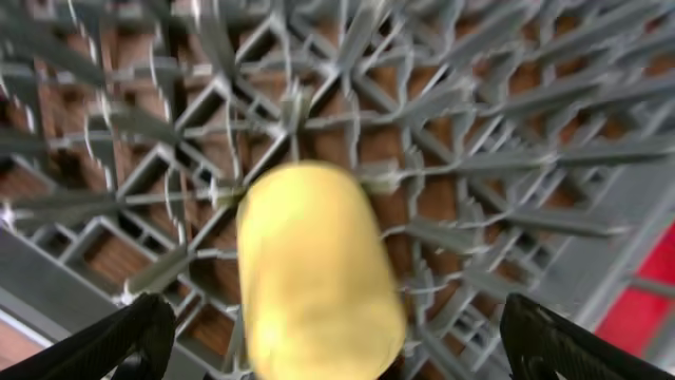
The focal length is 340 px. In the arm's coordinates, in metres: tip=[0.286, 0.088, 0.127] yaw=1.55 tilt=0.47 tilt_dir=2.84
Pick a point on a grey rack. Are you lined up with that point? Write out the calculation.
Grey rack: at (575, 262)
Going straight down, the gripper lands at: (325, 287)
Error right in the image ≈ 0.180 m
Error up in the image ≈ -0.014 m (measured parallel to the ground, though from here the point appears above the landing spot)
Image right, in the arm's axes = (cos(yaw), sin(yaw)) = (cos(1.55), sin(1.55)) = (0.021, 1.000)
Image up, in the arm's axes = (-sin(yaw), cos(yaw)) = (-1.000, 0.021)
Move = error right × image right + error up × image up = 0.180 × (0.021, 1.000) + (-0.014) × (-1.000, 0.021) = (0.018, 0.180) m
Target = tip + move = (0.286, 0.088) + (0.018, 0.180) = (0.304, 0.268) m
Distance to move = √(0.018² + 0.180²) = 0.181 m
Lined up (within 0.02 m)? 0.181 ≥ 0.02, so no
